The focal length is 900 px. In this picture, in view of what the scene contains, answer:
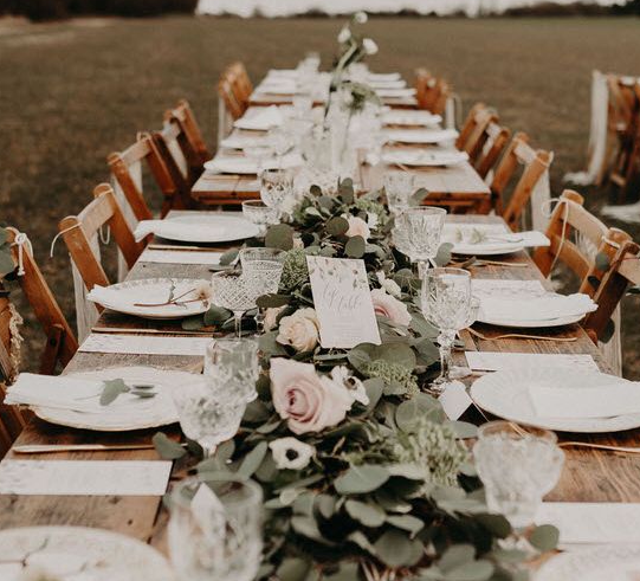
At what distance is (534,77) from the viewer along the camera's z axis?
16.2 m

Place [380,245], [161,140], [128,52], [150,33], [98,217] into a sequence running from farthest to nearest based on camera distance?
[150,33] → [128,52] → [161,140] → [98,217] → [380,245]

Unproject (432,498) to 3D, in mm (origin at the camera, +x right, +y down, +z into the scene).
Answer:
(145, 268, 1158)

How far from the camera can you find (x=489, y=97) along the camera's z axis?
1340cm

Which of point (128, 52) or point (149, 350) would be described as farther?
point (128, 52)

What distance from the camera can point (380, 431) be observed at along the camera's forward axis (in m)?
1.29

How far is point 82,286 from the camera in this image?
2510 mm

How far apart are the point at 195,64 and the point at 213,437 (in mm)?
18369

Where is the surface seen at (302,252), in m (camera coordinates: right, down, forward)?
(-0.04, -0.08, 1.89)

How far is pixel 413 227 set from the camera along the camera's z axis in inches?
80.9

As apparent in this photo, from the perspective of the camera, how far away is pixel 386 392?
1431mm

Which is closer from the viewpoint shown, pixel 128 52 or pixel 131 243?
pixel 131 243

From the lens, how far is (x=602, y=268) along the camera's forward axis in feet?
7.38

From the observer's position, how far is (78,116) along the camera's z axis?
1131 centimetres

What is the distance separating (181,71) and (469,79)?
5511 millimetres

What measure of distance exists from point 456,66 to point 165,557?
1813cm

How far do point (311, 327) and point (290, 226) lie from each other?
705 millimetres

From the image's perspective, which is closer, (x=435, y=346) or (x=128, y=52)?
(x=435, y=346)

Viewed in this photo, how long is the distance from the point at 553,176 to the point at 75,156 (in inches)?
174

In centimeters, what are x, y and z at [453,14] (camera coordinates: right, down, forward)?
(807, -1664, 5391)

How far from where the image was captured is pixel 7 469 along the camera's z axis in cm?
134

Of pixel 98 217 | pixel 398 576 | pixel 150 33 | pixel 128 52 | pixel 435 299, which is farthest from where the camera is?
pixel 150 33

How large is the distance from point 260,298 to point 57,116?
1027cm
